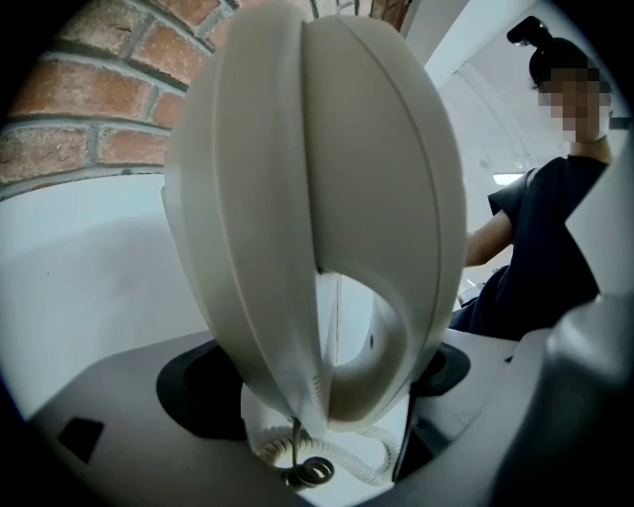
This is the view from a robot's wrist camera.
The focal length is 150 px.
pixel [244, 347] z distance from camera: 5.2 cm
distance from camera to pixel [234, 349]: 5.4 cm
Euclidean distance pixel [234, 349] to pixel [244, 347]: 0.7 cm
